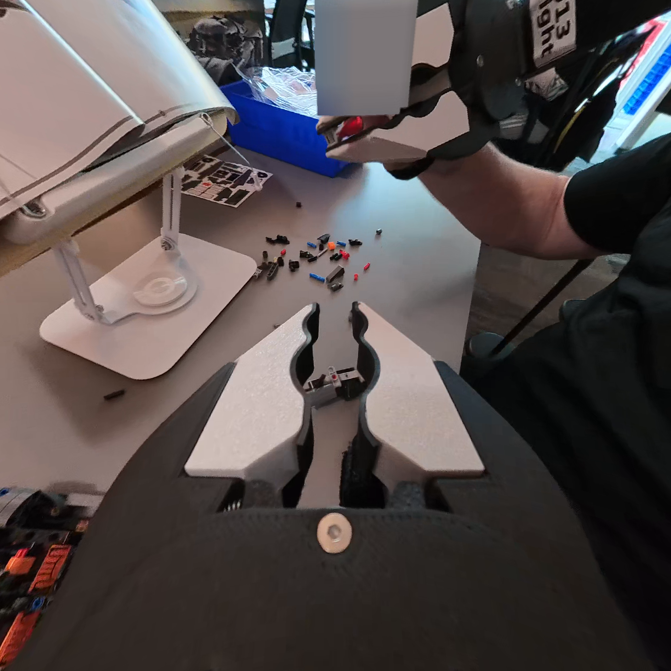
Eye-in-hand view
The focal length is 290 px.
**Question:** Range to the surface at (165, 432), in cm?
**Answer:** About 7.1 centimeters.

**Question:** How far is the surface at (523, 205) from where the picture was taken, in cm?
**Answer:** About 35.9 centimeters.

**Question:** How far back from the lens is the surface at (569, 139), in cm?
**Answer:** About 167.1 centimeters.

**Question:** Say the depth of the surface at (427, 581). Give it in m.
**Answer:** About 0.044 meters.

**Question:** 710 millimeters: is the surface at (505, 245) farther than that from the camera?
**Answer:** Nope.

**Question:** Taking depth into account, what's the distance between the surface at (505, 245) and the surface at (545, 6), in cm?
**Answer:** About 28.0 centimeters.

